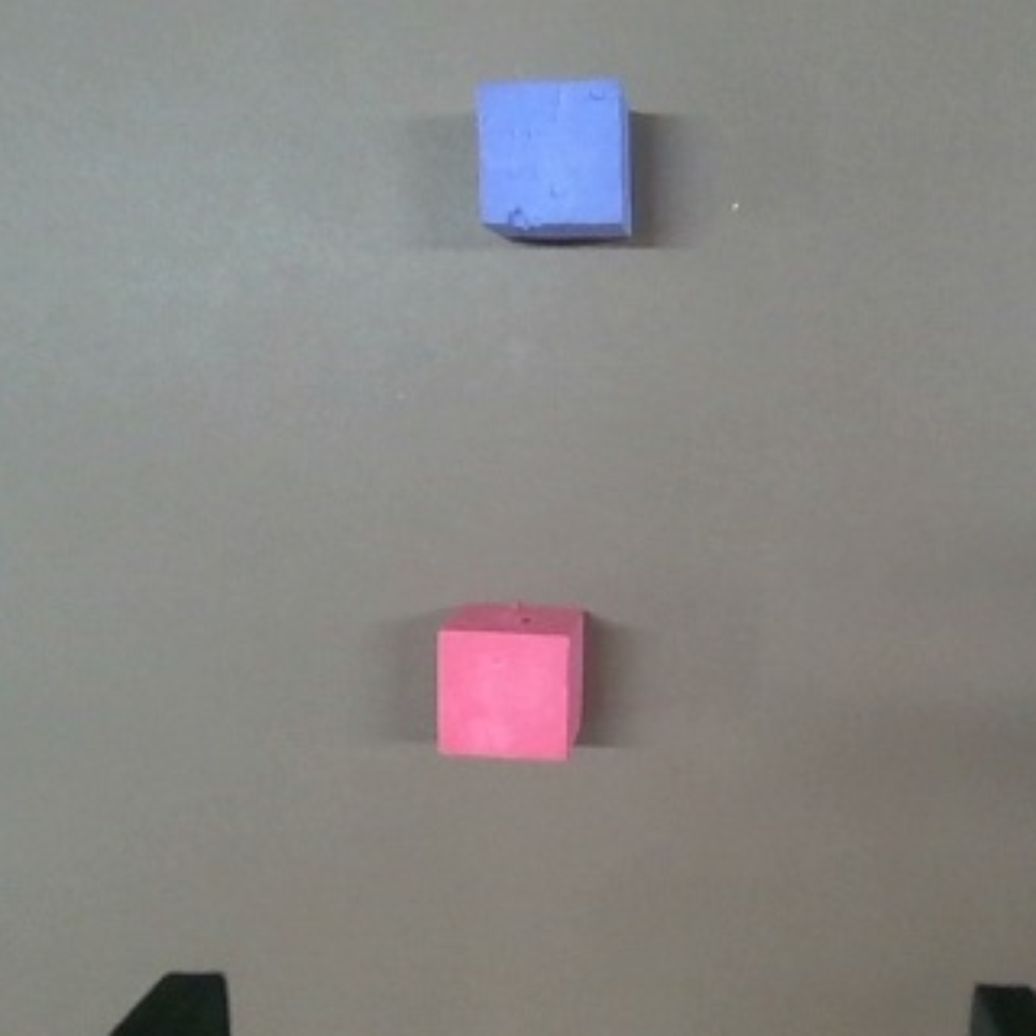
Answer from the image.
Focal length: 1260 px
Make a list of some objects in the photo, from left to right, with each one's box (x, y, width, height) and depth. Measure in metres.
pink cube: [437, 602, 149, 159], 0.568 m
blue cube: [476, 81, 159, 162], 0.531 m

